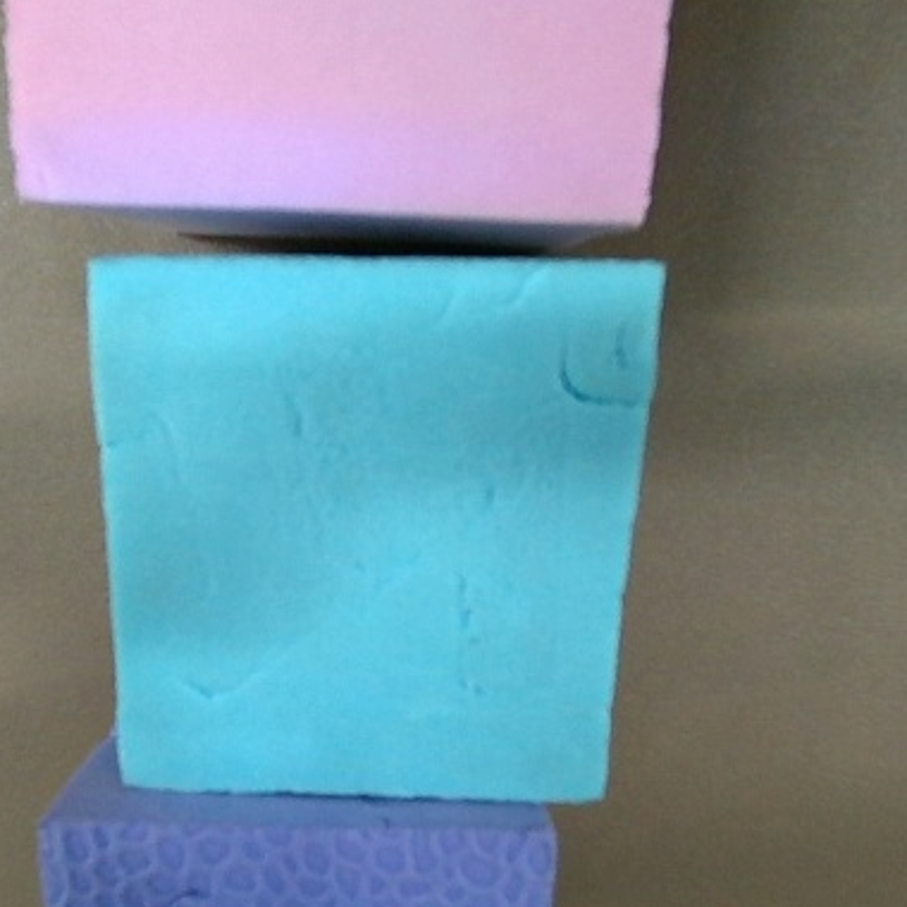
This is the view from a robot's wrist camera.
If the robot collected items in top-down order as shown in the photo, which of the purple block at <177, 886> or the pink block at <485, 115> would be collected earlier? The pink block
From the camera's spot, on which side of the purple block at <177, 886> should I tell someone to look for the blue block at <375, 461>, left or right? Right
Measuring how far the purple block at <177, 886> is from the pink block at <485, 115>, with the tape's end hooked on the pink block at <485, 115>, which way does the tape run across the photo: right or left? Left
